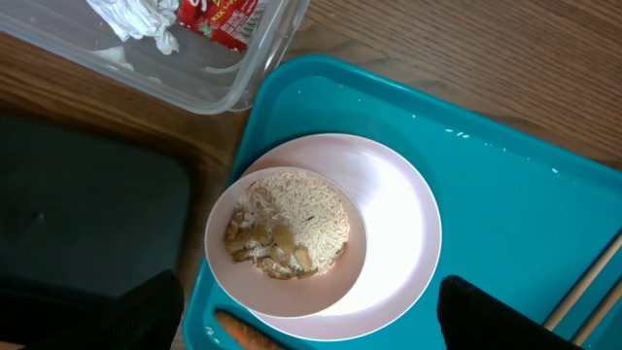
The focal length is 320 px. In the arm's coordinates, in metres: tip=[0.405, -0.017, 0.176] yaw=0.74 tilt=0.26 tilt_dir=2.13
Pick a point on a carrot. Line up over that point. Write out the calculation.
Carrot: at (245, 334)
Spot straight below the gripper: (301, 176)
Offset right in the image: about -0.051 m
Offset up in the image: about -0.151 m
Image right, in the arm's axes = (cos(yaw), sin(yaw)) = (cos(0.74), sin(0.74)) = (0.738, 0.674)
Image up, in the arm's axes = (-sin(yaw), cos(yaw)) = (-0.674, 0.738)
Move = offset right * image right + offset up * image up = -0.051 * (0.738, 0.674) + (-0.151) * (-0.674, 0.738) = (0.064, -0.146) m
Goal = tip + move = (0.405, -0.017) + (0.064, -0.146) = (0.469, -0.163) m
Length of the move = sqrt(0.064^2 + (-0.146)^2) = 0.159 m
Lined up before moving (within 0.02 m)? 0.159 >= 0.02, so no
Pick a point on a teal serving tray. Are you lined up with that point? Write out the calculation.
Teal serving tray: at (530, 198)
Spot straight below the gripper: (301, 176)
Offset right in the image: about 0.208 m
Offset up in the image: about -0.023 m
Image right, in the arm's axes = (cos(yaw), sin(yaw)) = (cos(0.74), sin(0.74)) = (0.738, 0.674)
Image up, in the arm's axes = (-sin(yaw), cos(yaw)) = (-0.674, 0.738)
Move = offset right * image right + offset up * image up = 0.208 * (0.738, 0.674) + (-0.023) * (-0.674, 0.738) = (0.169, 0.123) m
Goal = tip + move = (0.405, -0.017) + (0.169, 0.123) = (0.574, 0.106) m
Length of the move = sqrt(0.169^2 + 0.123^2) = 0.209 m
Lined up (within 0.02 m)? 0.209 >= 0.02, so no
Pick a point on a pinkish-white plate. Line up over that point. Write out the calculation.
Pinkish-white plate: at (385, 185)
Spot straight below the gripper: (301, 176)
Offset right in the image: about 0.072 m
Offset up in the image: about -0.009 m
Image right, in the arm's axes = (cos(yaw), sin(yaw)) = (cos(0.74), sin(0.74)) = (0.738, 0.674)
Image up, in the arm's axes = (-sin(yaw), cos(yaw)) = (-0.674, 0.738)
Move = offset right * image right + offset up * image up = 0.072 * (0.738, 0.674) + (-0.009) * (-0.674, 0.738) = (0.059, 0.042) m
Goal = tip + move = (0.405, -0.017) + (0.059, 0.042) = (0.464, 0.025) m
Length of the move = sqrt(0.059^2 + 0.042^2) = 0.072 m
Lined up before moving (within 0.02 m)? 0.072 >= 0.02, so no
